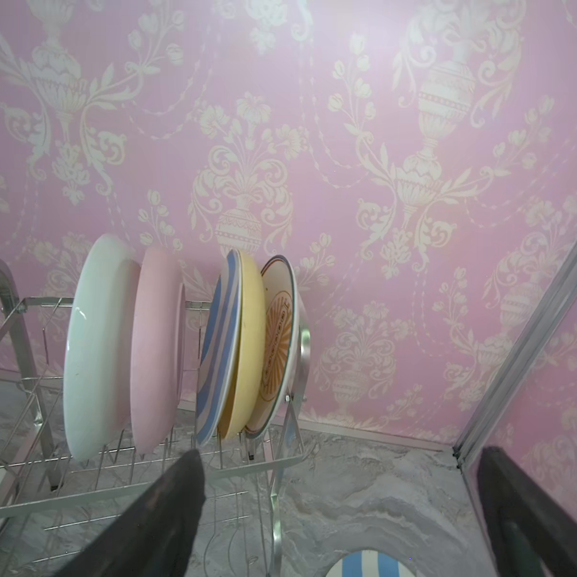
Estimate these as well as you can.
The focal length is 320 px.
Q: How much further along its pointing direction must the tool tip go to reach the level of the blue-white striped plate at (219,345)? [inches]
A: 7.8
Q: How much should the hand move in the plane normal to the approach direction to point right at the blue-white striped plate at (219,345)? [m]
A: 0.119 left and 0.107 down
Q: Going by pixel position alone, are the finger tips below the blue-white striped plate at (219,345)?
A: yes
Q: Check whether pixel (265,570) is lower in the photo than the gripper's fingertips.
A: yes
